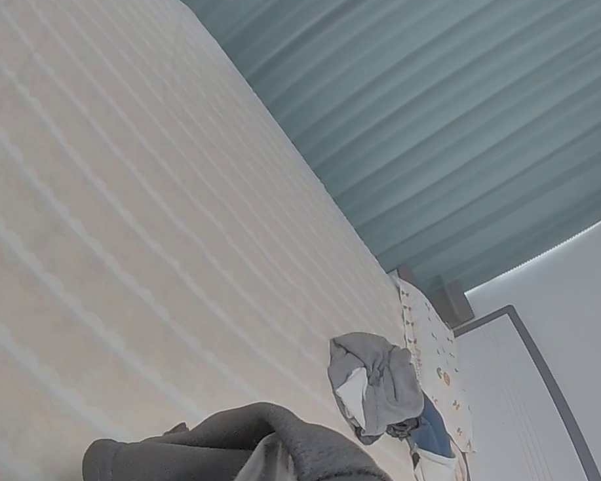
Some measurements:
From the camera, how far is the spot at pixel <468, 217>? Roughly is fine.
I'd say 6 feet.
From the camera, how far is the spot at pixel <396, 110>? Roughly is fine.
I'd say 5 feet.
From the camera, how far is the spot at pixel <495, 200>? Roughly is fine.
I'd say 5 feet.
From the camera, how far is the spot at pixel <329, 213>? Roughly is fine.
I'd say 4 feet.
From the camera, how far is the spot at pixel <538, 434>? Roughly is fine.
I'd say 3 feet.
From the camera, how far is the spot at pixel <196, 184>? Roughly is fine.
I'd say 2 feet.
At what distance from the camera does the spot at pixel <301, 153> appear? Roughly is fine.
That's 6 feet.
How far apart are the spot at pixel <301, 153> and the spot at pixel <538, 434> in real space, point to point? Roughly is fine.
About 5 feet apart.
